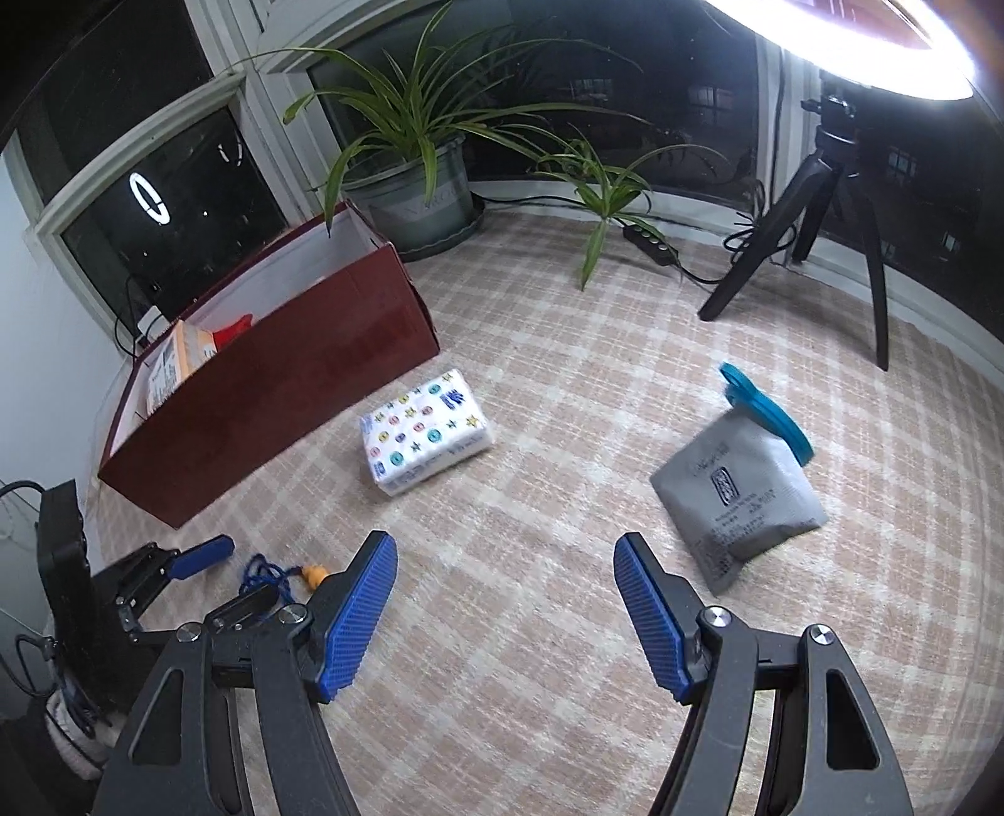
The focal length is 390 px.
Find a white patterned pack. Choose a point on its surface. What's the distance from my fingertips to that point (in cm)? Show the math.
Where the fingertips would meet: at (506, 543), depth ≈ 12.9 cm
White patterned pack: at (433, 426), depth ≈ 21.8 cm
Ahead = object depth - fingertip depth = 21.8 - 12.9 = 8.9 cm
Right of the fingertips ≈ -4.1 cm
Down from the fingertips ≈ -4.2 cm
Total distance = √(ahead² + right² + down²) = √(8.9² + (-4.1)² + (-4.2)²) = 10.7 cm
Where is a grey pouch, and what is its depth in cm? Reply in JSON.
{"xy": [737, 494], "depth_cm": 15.4}
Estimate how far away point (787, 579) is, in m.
0.150
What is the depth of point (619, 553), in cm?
11.2
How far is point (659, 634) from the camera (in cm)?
7.5
